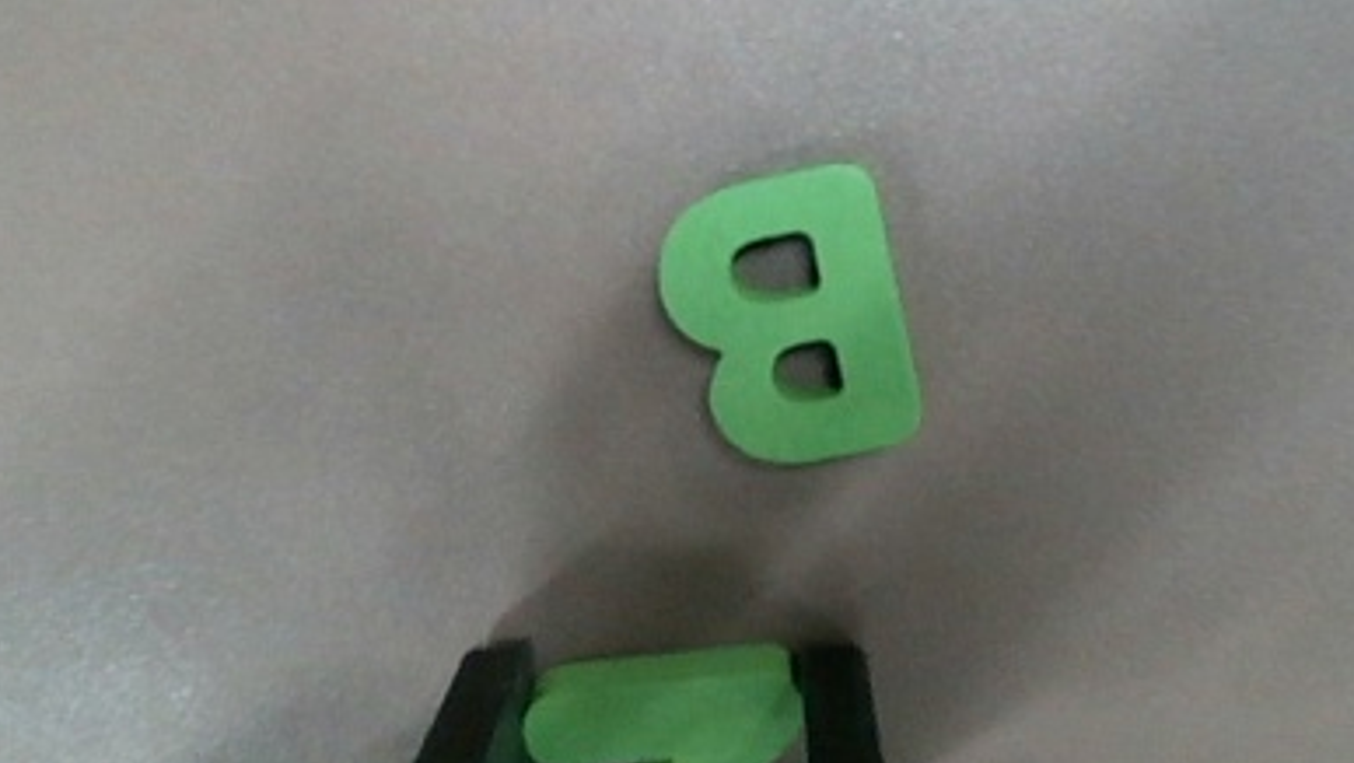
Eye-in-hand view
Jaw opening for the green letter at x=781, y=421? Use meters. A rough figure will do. 0.02 metres
